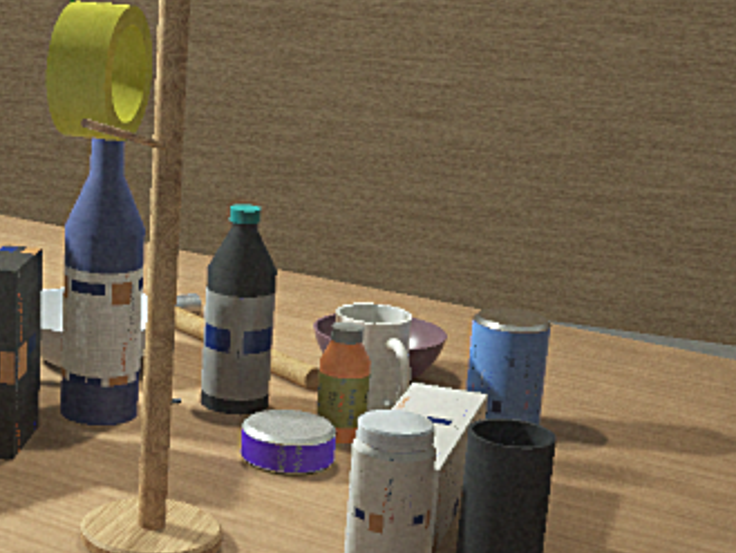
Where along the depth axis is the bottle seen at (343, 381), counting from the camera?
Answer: 1.44 m
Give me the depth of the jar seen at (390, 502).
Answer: 1.12 m
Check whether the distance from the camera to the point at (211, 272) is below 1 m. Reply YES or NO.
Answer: NO
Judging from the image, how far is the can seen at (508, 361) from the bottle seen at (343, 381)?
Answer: 0.17 m
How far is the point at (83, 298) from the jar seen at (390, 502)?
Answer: 0.43 m
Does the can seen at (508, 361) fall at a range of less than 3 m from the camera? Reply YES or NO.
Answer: YES
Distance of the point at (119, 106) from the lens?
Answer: 1.22 m
